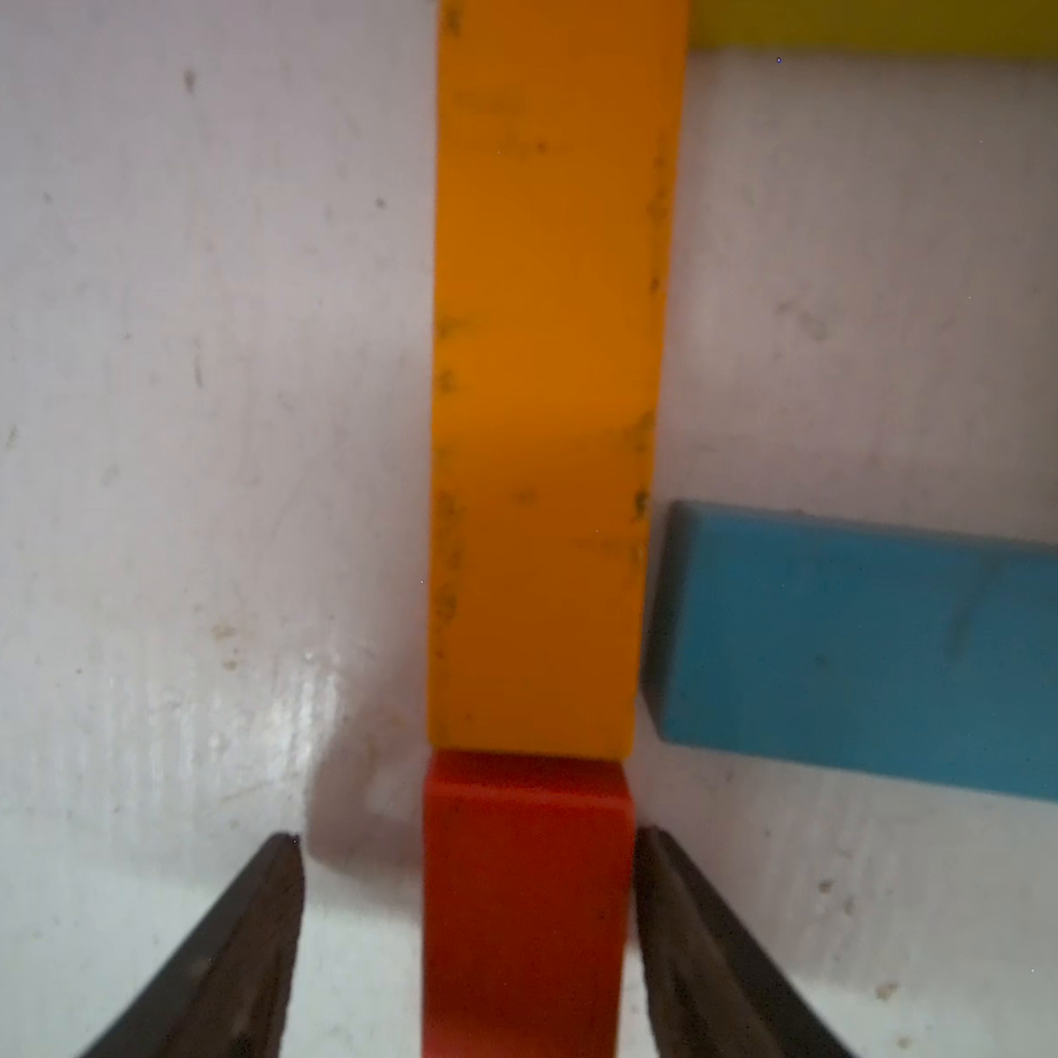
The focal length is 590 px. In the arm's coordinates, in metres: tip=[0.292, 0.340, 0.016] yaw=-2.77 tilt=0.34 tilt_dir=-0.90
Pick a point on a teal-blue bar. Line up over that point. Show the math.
Teal-blue bar: at (987, 659)
Going straight down, the gripper lands at: (488, 866)
Offset right in the picture ≈ 0.064 m
Offset up in the picture ≈ 0.038 m
Picture right, in the arm's axes = (cos(yaw), sin(yaw)) = (cos(-2.77), sin(-2.77)) = (-0.932, -0.363)
Picture up, in the arm's axes = (-sin(yaw), cos(yaw)) = (0.363, -0.932)
Move = offset right · picture right + offset up · picture up = 0.064 · (-0.932, -0.363) + 0.038 · (0.363, -0.932) = (-0.046, -0.059) m
Target = tip + move = (0.292, 0.340) + (-0.046, -0.059) = (0.246, 0.281) m
Length of the move = √((-0.046)² + (-0.059)²) = 0.075 m
Lined up before the move (within 0.02 m)? 0.075 ≥ 0.02, so no
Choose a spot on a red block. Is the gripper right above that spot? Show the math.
Red block: at (524, 905)
Going straight down, the gripper lands at: (488, 866)
Offset right in the picture ≈ 0.006 m
Offset up in the picture ≈ 0.002 m
Picture right, in the arm's axes = (cos(yaw), sin(yaw)) = (cos(-2.77), sin(-2.77)) = (-0.932, -0.363)
Picture up, in the arm's axes = (-sin(yaw), cos(yaw)) = (0.363, -0.932)
Move = offset right · picture right + offset up · picture up = 0.006 · (-0.932, -0.363) + 0.002 · (0.363, -0.932) = (-0.005, -0.004) m
Target = tip + move = (0.292, 0.340) + (-0.005, -0.004) = (0.287, 0.336) m
Length of the move = √((-0.005)² + (-0.004)²) = 0.006 m
Lined up (within 0.02 m)? 0.006 < 0.02, so yes
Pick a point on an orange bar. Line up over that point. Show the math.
Orange bar: at (541, 368)
Going straight down, the gripper lands at: (488, 866)
Offset right in the picture ≈ 0.006 m
Offset up in the picture ≈ 0.072 m
Picture right, in the arm's axes = (cos(yaw), sin(yaw)) = (cos(-2.77), sin(-2.77)) = (-0.932, -0.363)
Picture up, in the arm's axes = (-sin(yaw), cos(yaw)) = (0.363, -0.932)
Move = offset right · picture right + offset up · picture up = 0.006 · (-0.932, -0.363) + 0.072 · (0.363, -0.932) = (0.021, -0.069) m
Target = tip + move = (0.292, 0.340) + (0.021, -0.069) = (0.313, 0.271) m
Length of the move = √(0.021² + (-0.069)²) = 0.072 m
Lined up before the move (within 0.02 m)? 0.072 ≥ 0.02, so no
